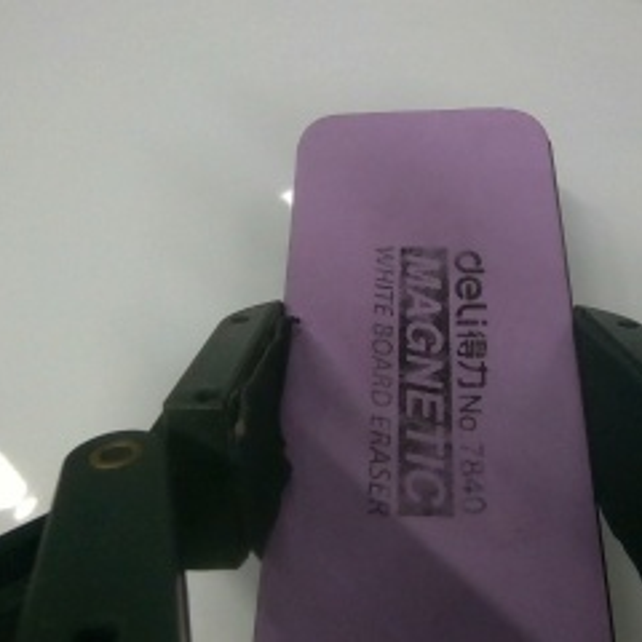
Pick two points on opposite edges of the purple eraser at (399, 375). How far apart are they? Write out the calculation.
Actual span ≈ 4.2 cm
Endpoints: (287, 375), (576, 375)
Apparent span = 576 - 287 = 289 px
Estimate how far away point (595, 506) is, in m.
0.077
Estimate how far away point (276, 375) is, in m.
0.083
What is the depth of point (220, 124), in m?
0.158
